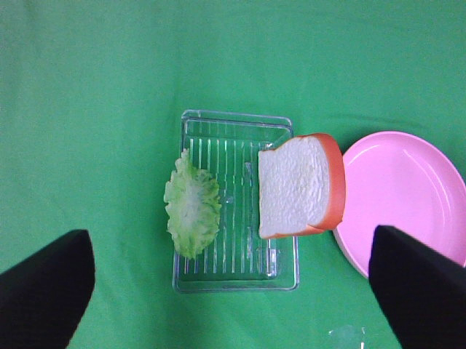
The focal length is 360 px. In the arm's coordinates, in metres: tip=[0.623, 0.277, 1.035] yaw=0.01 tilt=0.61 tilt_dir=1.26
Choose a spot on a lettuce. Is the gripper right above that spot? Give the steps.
Lettuce: pixel (191, 198)
Where the gripper would land: (173, 240)
Gap right in the image ~ 0.022 m
Gap up in the image ~ 0.046 m
Image right, in the arm's axes = (cos(yaw), sin(yaw)) = (cos(0.01), sin(0.01)) = (1.000, 0.010)
Image up, in the arm's axes = (-sin(yaw), cos(yaw)) = (-0.010, 1.000)
Move = gap right * image right + gap up * image up = 0.022 * (1.000, 0.010) + 0.046 * (-0.010, 1.000) = (0.022, 0.046) m
New position = tip + move = (0.623, 0.277) + (0.022, 0.046) = (0.645, 0.323) m
Length of the move = sqrt(0.022**2 + 0.046**2) = 0.051 m
Lined up (within 0.02 m)? 0.051 >= 0.02, so no
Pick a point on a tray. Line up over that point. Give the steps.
Tray: pixel (223, 142)
Where the gripper would land: (173, 240)
Gap right in the image ~ 0.064 m
Gap up in the image ~ 0.121 m
Image right, in the arm's axes = (cos(yaw), sin(yaw)) = (cos(0.01), sin(0.01)) = (1.000, 0.010)
Image up, in the arm's axes = (-sin(yaw), cos(yaw)) = (-0.010, 1.000)
Move = gap right * image right + gap up * image up = 0.064 * (1.000, 0.010) + 0.121 * (-0.010, 1.000) = (0.063, 0.122) m
New position = tip + move = (0.623, 0.277) + (0.063, 0.122) = (0.686, 0.399) m
Length of the move = sqrt(0.063**2 + 0.122**2) = 0.137 m
Lined up to begin with (within 0.02 m)? 0.137 >= 0.02, so no
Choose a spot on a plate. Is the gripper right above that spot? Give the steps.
Plate: pixel (403, 185)
Where the gripper would land: (173, 240)
Gap right in the image ~ 0.318 m
Gap up in the image ~ 0.077 m
Image right, in the arm's axes = (cos(yaw), sin(yaw)) = (cos(0.01), sin(0.01)) = (1.000, 0.010)
Image up, in the arm's axes = (-sin(yaw), cos(yaw)) = (-0.010, 1.000)
Move = gap right * image right + gap up * image up = 0.318 * (1.000, 0.010) + 0.077 * (-0.010, 1.000) = (0.317, 0.080) m
New position = tip + move = (0.623, 0.277) + (0.317, 0.080) = (0.940, 0.357) m
Length of the move = sqrt(0.317**2 + 0.080**2) = 0.327 m
Lined up (within 0.02 m)? 0.327 >= 0.02, so no
